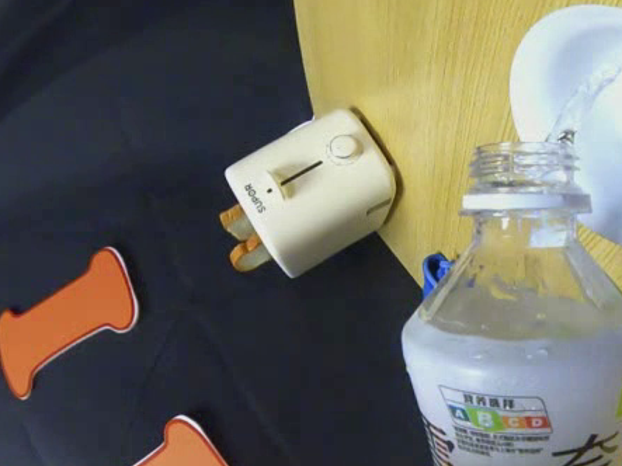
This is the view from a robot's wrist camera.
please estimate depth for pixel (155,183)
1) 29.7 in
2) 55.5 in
1
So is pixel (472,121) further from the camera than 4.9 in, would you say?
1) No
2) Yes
2
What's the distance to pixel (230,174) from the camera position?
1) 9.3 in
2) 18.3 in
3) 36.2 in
2
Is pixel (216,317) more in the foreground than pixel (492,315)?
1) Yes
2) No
2
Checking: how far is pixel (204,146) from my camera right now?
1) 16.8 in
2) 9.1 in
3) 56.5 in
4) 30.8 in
4
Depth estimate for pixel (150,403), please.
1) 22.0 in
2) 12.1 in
1
